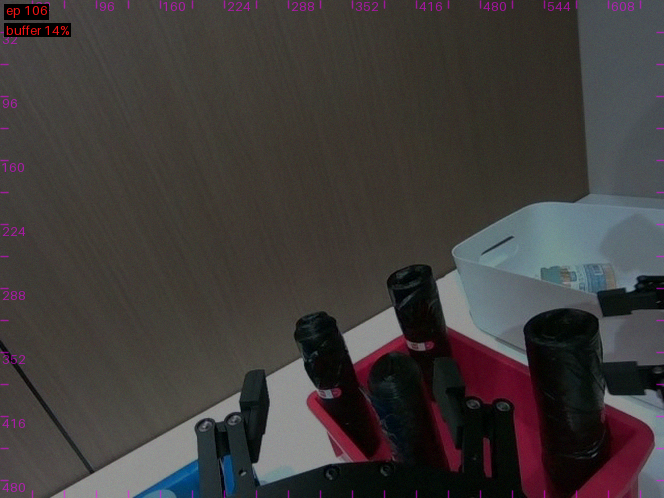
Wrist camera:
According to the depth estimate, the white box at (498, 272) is 0.456 meters from the camera.
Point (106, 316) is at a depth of 0.487 meters.
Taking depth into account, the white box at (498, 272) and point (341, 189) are 0.250 meters apart.
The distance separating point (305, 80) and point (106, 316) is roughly 0.390 meters.
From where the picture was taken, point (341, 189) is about 0.599 meters away.
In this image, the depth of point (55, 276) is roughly 0.456 meters.
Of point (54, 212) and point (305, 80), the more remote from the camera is point (305, 80).
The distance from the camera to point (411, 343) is 0.413 meters.
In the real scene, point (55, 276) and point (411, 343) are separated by 0.399 meters, point to point.
